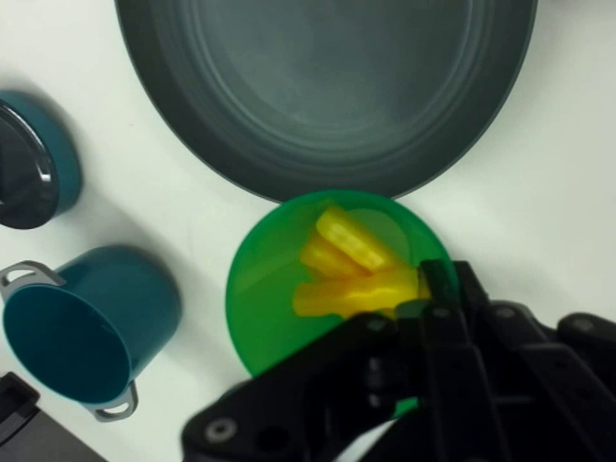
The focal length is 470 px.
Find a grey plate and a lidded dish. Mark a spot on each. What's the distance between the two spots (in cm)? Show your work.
Grey plate: at (342, 77), depth ≈ 31.2 cm
Lidded dish: at (9, 154), depth ≈ 36.4 cm
Gap in the image plane ≈ 26.2 cm
Depth gap = 36.4 - 31.2 = 5.2 cm
Straight-line distance = √(gap in the image plane² + depth gap²) = √(26.2² + 5.2²) = 26.7 cm
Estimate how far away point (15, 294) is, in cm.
34.6
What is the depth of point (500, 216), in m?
0.330
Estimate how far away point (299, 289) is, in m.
0.182
